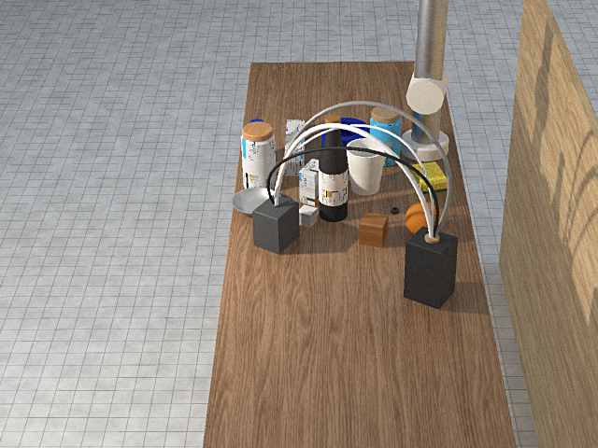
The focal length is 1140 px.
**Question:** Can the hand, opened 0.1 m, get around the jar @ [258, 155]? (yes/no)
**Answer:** Yes.

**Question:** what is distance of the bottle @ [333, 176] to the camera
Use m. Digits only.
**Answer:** 2.32

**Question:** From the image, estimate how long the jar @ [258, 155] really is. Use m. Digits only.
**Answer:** 0.14

